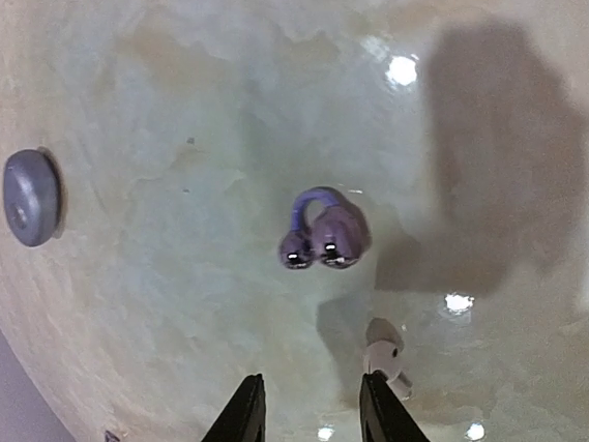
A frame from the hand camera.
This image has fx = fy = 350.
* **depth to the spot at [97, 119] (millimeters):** 146
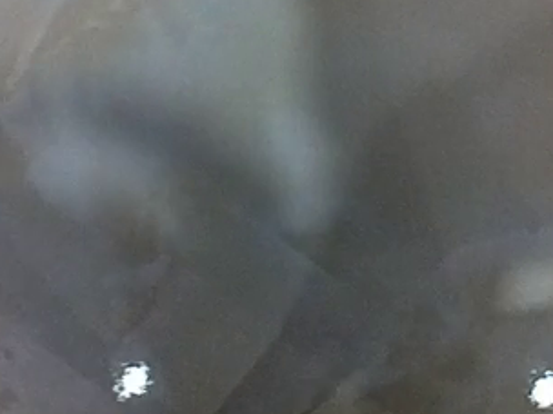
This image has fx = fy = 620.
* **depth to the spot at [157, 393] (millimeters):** 89
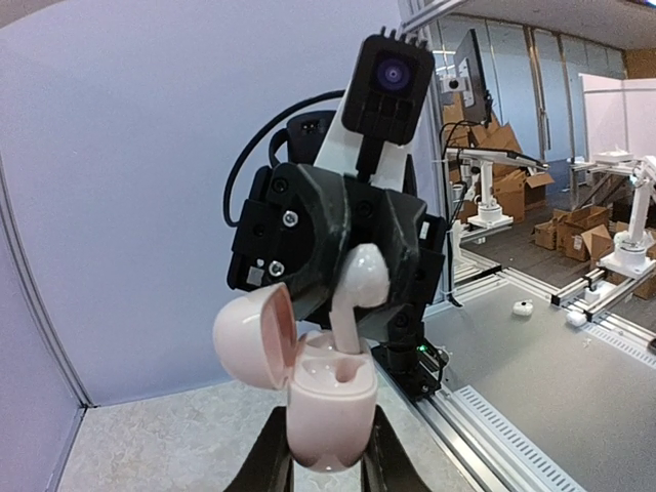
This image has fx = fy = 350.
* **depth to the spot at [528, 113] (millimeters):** 4047
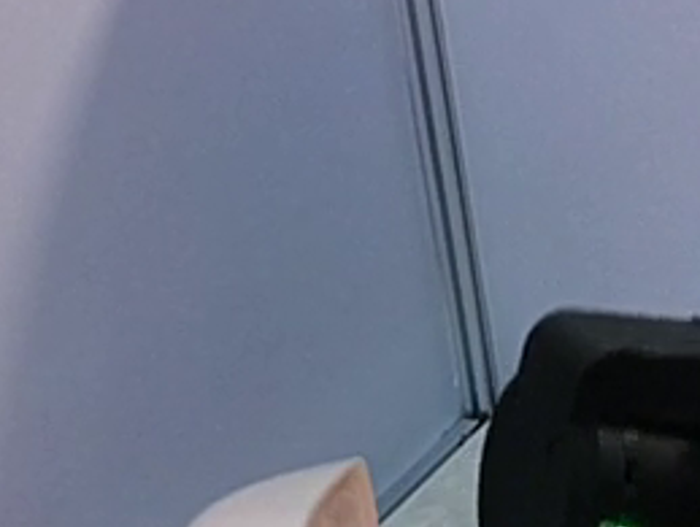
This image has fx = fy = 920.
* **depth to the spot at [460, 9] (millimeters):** 858
